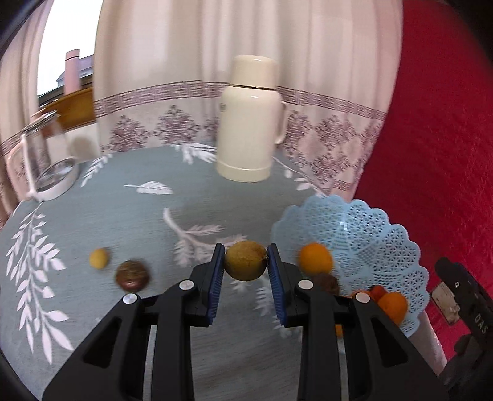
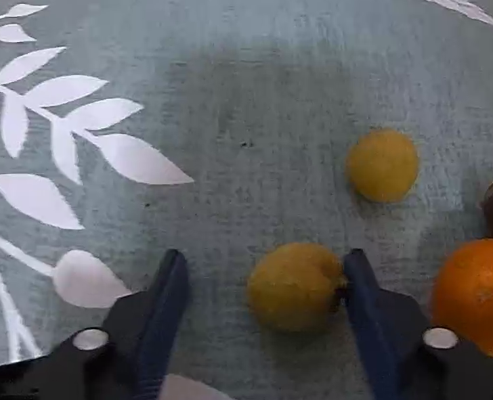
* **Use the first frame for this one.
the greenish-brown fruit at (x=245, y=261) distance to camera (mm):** 107
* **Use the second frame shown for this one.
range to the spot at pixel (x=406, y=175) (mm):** 138
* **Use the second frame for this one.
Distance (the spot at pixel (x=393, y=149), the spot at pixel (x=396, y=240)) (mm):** 32
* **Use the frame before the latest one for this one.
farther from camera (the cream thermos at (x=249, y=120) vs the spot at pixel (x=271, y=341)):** cream thermos at (x=249, y=120)
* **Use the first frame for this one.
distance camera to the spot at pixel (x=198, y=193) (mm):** 327
